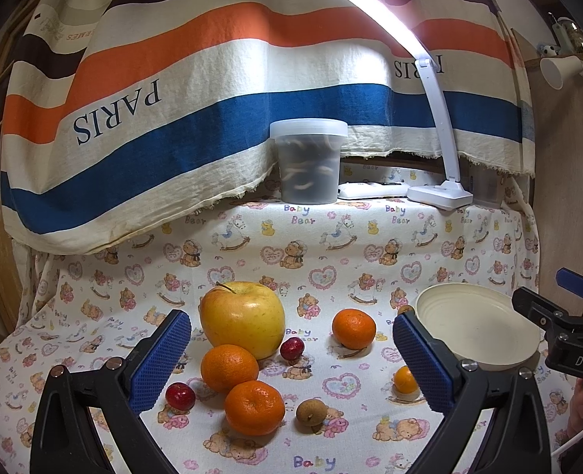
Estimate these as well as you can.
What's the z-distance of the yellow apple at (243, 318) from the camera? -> approx. 206 millimeters
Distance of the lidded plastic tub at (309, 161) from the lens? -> approx. 286 millimeters
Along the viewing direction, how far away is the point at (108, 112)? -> approx. 199 millimeters
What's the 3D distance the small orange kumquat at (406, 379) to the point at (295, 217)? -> approx. 216 millimeters
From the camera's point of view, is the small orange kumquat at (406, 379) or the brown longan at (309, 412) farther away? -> the small orange kumquat
